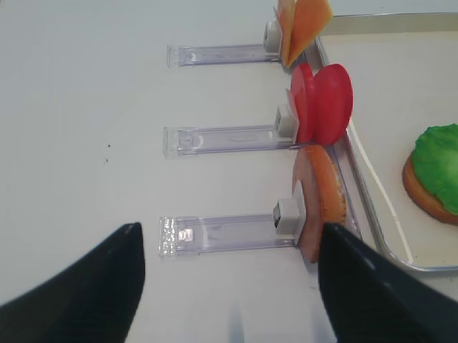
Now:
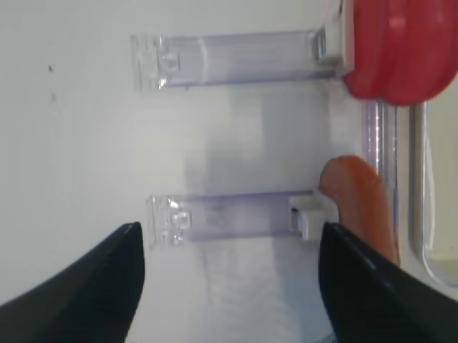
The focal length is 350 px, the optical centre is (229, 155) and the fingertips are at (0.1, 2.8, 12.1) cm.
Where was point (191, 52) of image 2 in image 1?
[200, 136]
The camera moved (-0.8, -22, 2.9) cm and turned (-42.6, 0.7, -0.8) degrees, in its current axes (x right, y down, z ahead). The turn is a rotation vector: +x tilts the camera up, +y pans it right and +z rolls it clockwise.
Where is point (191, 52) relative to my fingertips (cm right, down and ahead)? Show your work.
In image 1: (200, 136)
Lens distortion: small
Without the rotation = (200, 136) rotated by (42.6, -0.7, 0.8) degrees = (185, -205)
Shift in y = -205 - 52 = -257 px
Pixels from centre = -205 - 155 = -360 px
Depth = (focal length * move down - pixels from centre * move ahead) / shift = (350 * (-22) - (-360) * 2.9) / (-257) = (-7700 - (-1044)) / (-257) = -6656 / (-257) = 25.9 cm
Right of the camera = (x - centre x) * depth / focal length = (191 - 229) * 25.9 / 350 = -2.8 cm
Down from the camera = (y - centre y) * depth / focal length = (52 - 155) * 25.9 / 350 = -7.6 cm
Offset = (right, down, depth) - fingertips = (-2.8, -7.6, 25.9) - (0.1, 2.8, 12.1) = (-2.9, -10.4, 13.8) cm
Would closing now pinch that exact spot? no
